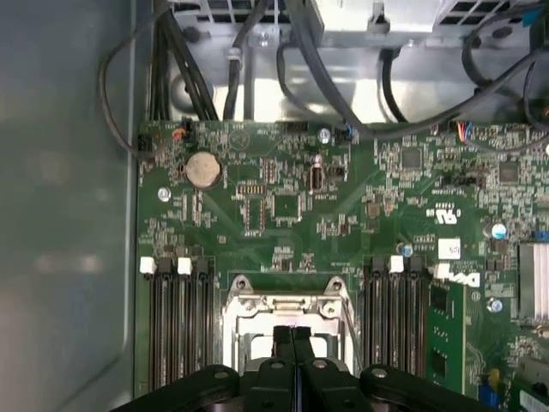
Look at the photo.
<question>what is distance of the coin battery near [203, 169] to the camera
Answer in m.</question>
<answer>0.196 meters</answer>
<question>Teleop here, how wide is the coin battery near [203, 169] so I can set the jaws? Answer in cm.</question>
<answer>2.0 centimeters</answer>
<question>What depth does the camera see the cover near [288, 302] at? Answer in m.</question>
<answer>0.194 meters</answer>
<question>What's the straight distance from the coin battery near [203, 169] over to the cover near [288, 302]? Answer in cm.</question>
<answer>9.0 centimeters</answer>
